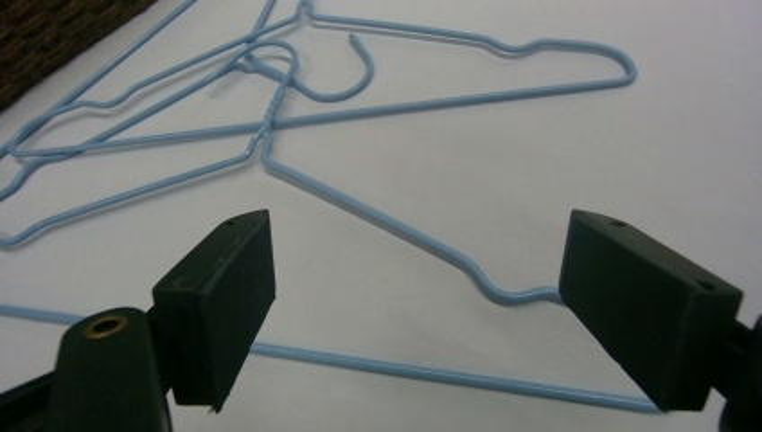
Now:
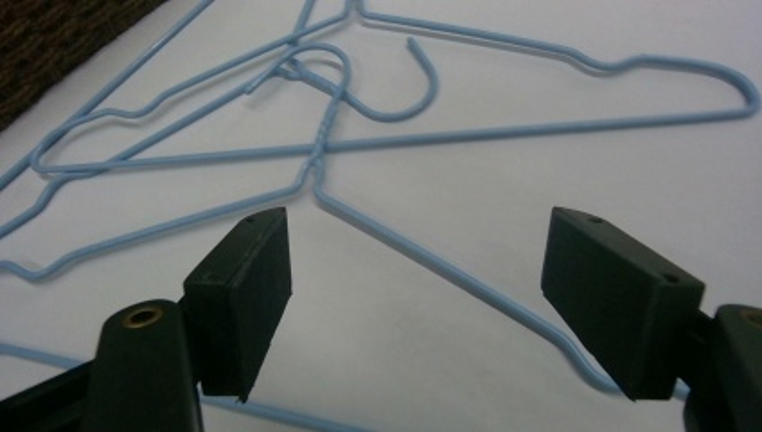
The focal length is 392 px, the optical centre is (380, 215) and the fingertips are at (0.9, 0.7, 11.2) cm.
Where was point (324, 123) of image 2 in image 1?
[272, 104]
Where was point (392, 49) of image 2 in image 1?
[337, 44]
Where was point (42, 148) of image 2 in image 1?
[20, 136]
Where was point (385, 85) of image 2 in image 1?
[328, 73]
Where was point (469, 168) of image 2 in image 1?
[397, 135]
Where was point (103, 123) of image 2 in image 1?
[77, 114]
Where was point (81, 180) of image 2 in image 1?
[55, 163]
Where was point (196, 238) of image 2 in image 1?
[158, 205]
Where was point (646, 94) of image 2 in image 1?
[547, 70]
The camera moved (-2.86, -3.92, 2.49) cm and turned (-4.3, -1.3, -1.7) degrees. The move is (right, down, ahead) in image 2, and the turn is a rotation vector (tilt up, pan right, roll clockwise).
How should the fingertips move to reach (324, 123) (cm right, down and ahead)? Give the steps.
Same point in image 1: (272, 104)
Lens distortion: small
Without the rotation = (272, 104) rotated by (4.3, 1.3, 1.7) degrees = (283, 69)
Parallax in y = 69 - 123 = -54 px
Pixels from centre = 69 - 215 = -146 px
Depth = (focal length * move down - pixels from centre * move ahead) / parallax = (392 * (-3.92) - (-146) * 2.49) / (-54) = (-1536.64 - (-363.54)) / (-54) = -1173.1 / (-54) = 21.7 cm
Right of the camera = (x - centre x) * depth / focal length = (324 - 380) * 21.7 / 392 = -3.1 cm
Down from the camera = (y - centre y) * depth / focal length = (123 - 215) * 21.7 / 392 = -5.1 cm
From the fingertips = (right, down, depth) - fingertips = (-3.1, -5.1, 21.7) - (0.9, 0.7, 11.2) = (-4.0, -5.8, 10.5) cm
Is that point where the fingertips would close? no
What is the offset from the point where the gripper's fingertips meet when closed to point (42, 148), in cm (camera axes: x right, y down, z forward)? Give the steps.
Same point in image 1: (20, 136)
Lens distortion: small
Without the rotation = (20, 136) rotated by (4.3, 1.3, 1.7) degrees = (32, 96)
Parallax in y = 96 - 148 = -52 px
Pixels from centre = 96 - 215 = -119 px
Depth = (focal length * move down - pixels from centre * move ahead) / parallax = (392 * (-3.92) - (-119) * 2.49) / (-52) = (-1536.64 - (-296.31)) / (-52) = -1240.33 / (-52) = 23.9 cm
Right of the camera: about -20.8 cm
Down from the camera: about -4.1 cm
From the fingertips = (right, down, depth) - fingertips = (-20.8, -4.1, 23.9) - (0.9, 0.7, 11.2) = (-21.7, -4.8, 12.7) cm
Is that point where the fingertips would close? no
